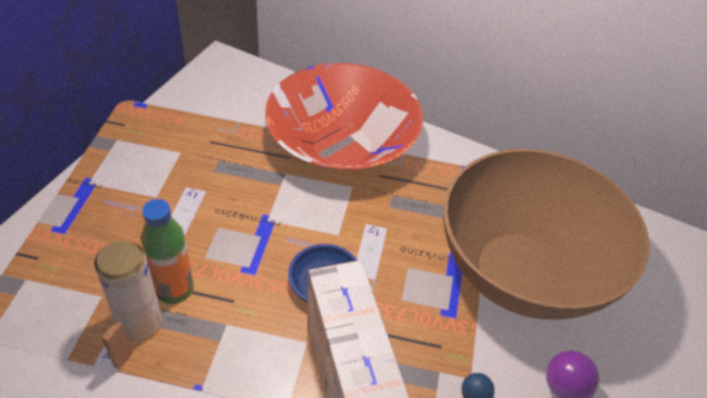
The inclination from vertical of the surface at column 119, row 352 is 0 degrees.
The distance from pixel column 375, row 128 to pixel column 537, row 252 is 31cm.
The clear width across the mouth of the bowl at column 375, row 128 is 22cm.
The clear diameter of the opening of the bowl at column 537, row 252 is 24cm.
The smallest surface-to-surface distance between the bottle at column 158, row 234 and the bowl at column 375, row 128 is 20cm.
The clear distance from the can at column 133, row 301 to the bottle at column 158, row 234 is 1cm.
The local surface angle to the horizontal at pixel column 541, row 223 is 47 degrees.
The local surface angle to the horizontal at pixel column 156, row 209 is 0 degrees.
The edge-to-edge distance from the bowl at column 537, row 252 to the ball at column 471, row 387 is 8cm.
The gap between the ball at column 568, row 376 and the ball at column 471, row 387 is 6cm.
